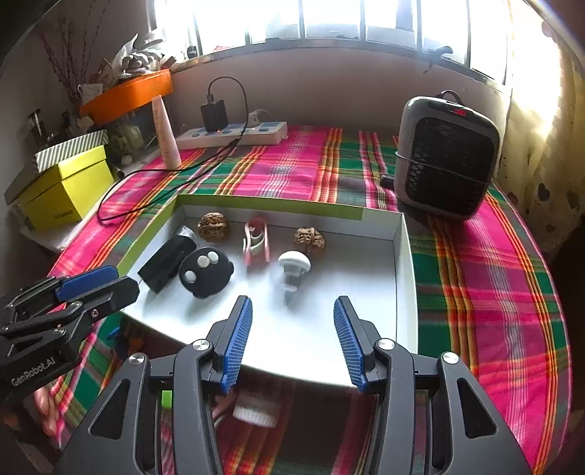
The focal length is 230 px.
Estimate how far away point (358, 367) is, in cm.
7.1
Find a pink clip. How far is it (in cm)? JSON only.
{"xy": [255, 239], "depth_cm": 19.8}
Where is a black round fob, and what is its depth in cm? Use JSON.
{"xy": [206, 271], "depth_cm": 17.3}
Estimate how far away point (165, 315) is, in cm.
16.5
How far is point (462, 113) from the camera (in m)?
0.14
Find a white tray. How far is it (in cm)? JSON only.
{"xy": [366, 261], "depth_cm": 19.1}
